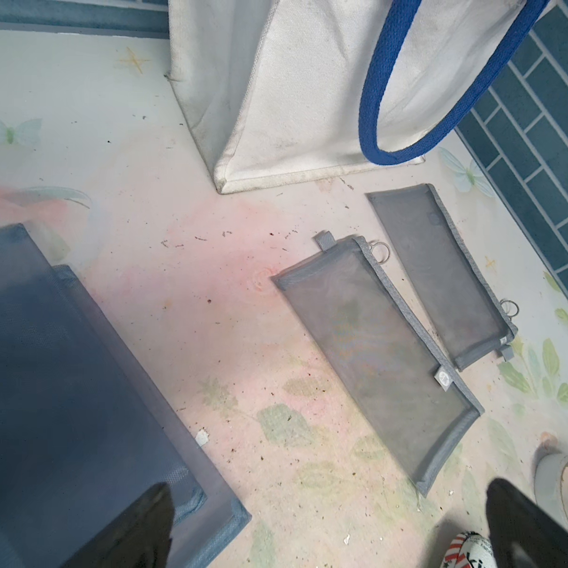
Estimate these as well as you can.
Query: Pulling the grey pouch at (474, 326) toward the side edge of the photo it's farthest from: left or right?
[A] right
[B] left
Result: [B] left
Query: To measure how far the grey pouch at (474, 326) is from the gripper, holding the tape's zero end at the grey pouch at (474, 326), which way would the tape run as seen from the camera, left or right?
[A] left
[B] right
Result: [A] left
